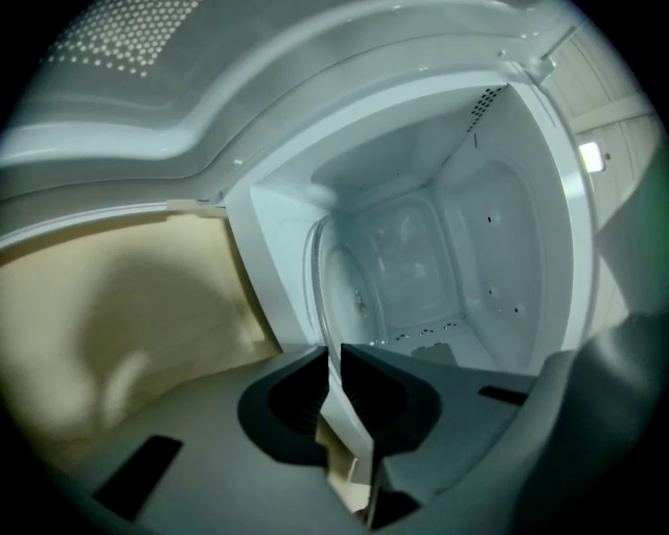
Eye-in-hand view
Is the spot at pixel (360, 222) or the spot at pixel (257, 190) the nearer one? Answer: Comparing the spot at pixel (360, 222) with the spot at pixel (257, 190), the nearer to the camera is the spot at pixel (257, 190).
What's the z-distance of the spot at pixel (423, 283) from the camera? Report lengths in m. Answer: The spot at pixel (423, 283) sits 0.300 m from the camera.
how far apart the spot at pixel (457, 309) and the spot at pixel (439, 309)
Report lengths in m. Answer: Between the spot at pixel (457, 309) and the spot at pixel (439, 309), the distance is 0.038 m.
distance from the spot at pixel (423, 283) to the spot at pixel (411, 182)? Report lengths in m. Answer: distance from the spot at pixel (423, 283) to the spot at pixel (411, 182) is roughly 0.199 m
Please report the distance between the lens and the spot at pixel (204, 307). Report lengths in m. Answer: The estimated depth of the spot at pixel (204, 307) from the camera is 0.089 m.
